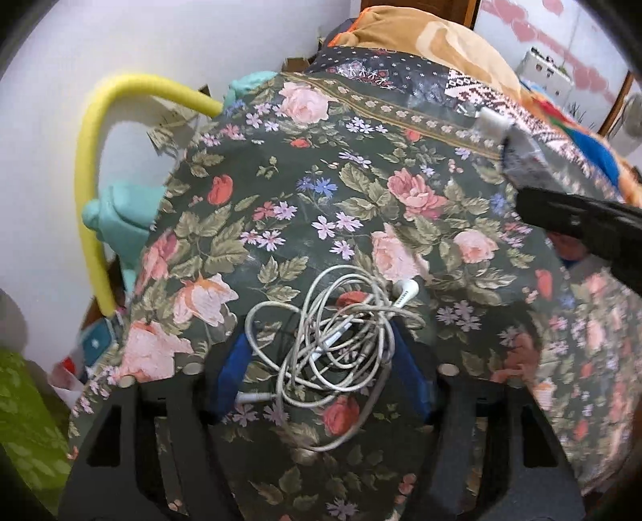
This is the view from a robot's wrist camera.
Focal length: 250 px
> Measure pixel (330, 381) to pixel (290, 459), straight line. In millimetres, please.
49 mm
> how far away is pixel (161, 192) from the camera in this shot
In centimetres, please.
49.0 cm
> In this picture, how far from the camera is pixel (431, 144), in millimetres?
219 mm
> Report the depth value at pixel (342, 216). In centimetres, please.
15.0 cm
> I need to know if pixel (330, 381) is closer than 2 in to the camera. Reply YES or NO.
NO
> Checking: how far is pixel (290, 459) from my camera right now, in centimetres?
9.3 cm
